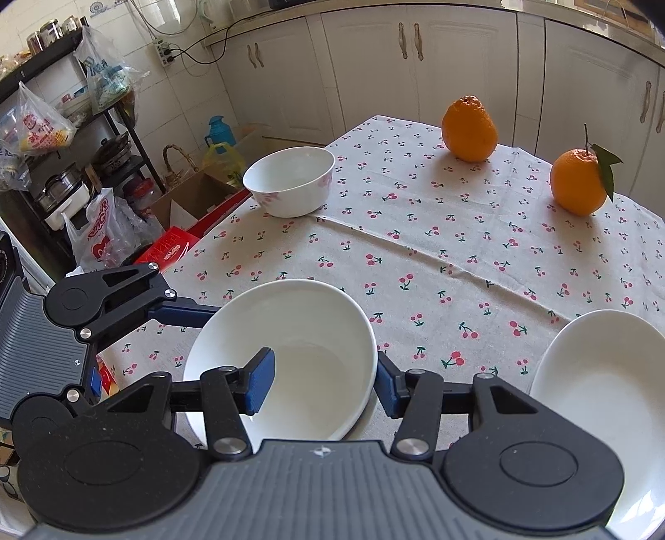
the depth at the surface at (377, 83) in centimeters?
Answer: 100.7
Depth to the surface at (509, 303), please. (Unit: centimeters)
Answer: 23.5
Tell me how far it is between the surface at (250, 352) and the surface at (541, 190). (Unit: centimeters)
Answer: 39.6
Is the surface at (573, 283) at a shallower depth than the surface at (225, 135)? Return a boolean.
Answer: True
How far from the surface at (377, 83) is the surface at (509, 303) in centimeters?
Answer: 111.4
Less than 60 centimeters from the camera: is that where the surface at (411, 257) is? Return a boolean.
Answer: True
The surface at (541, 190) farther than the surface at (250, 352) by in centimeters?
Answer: 13.7
